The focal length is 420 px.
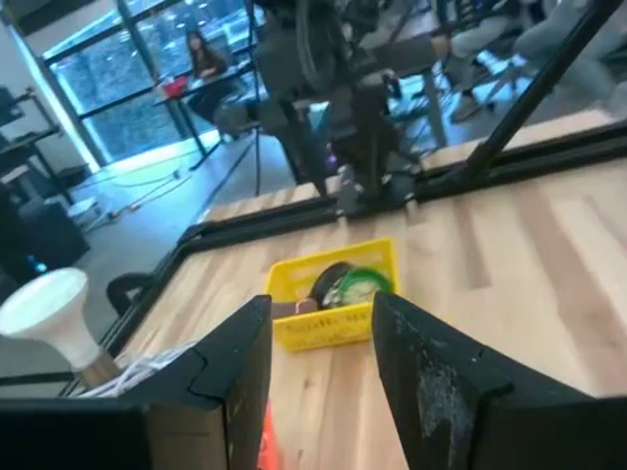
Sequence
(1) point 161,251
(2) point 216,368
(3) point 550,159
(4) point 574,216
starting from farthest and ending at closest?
(1) point 161,251
(3) point 550,159
(4) point 574,216
(2) point 216,368

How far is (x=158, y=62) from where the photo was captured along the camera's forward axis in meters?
4.363

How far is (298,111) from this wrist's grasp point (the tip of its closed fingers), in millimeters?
274

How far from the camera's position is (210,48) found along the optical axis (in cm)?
427.2

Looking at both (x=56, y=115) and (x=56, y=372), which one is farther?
(x=56, y=115)

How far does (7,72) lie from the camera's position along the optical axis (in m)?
4.026

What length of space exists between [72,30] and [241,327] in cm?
537.3

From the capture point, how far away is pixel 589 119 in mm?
684

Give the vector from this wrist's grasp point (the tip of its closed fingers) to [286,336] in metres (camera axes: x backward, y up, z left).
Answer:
(-0.338, -0.087, 0.032)

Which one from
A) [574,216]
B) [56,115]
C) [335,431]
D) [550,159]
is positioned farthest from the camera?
[56,115]

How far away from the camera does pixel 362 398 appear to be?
1.271 feet

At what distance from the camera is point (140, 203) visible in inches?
160.56

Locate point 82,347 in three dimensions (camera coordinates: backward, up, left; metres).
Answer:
(-0.437, -0.122, 0.248)

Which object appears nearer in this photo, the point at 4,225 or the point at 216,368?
the point at 216,368

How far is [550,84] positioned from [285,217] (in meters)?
0.430

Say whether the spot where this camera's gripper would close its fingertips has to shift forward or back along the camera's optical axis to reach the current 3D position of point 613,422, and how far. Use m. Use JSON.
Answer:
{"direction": "back", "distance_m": 0.070}

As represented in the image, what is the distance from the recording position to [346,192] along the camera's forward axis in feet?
2.331

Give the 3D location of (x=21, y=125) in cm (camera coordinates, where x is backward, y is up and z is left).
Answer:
(-366.5, 99.3, 265.2)

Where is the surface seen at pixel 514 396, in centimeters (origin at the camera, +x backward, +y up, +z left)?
(-5.9, -2.2, -2.7)

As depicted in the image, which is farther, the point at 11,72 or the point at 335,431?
the point at 11,72

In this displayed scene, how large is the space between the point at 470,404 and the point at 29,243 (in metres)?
3.768

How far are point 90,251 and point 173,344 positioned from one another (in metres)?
3.409

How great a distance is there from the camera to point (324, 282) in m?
0.469

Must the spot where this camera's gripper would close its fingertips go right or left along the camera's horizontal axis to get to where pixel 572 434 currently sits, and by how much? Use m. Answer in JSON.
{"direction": "right", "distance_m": 0.023}

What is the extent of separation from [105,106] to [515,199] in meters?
4.975

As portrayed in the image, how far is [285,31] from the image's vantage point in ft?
1.073

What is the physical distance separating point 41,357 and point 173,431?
9.598 ft
